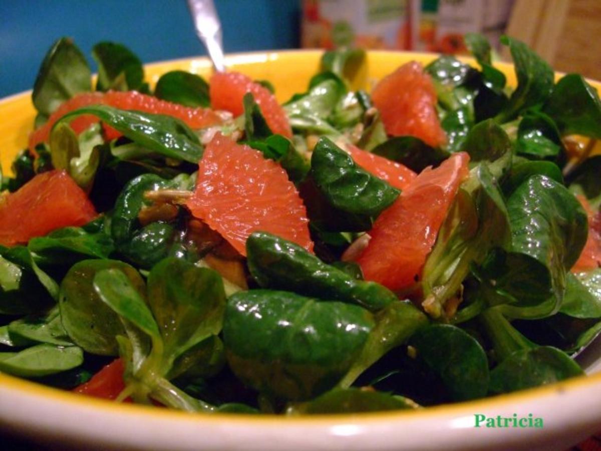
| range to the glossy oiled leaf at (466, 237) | 9.1 in. |
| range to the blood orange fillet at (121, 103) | 11.6 in. |
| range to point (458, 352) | 8.3 in. |
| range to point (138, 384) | 8.3 in. |
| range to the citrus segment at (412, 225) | 9.3 in. |
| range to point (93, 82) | 13.7 in. |
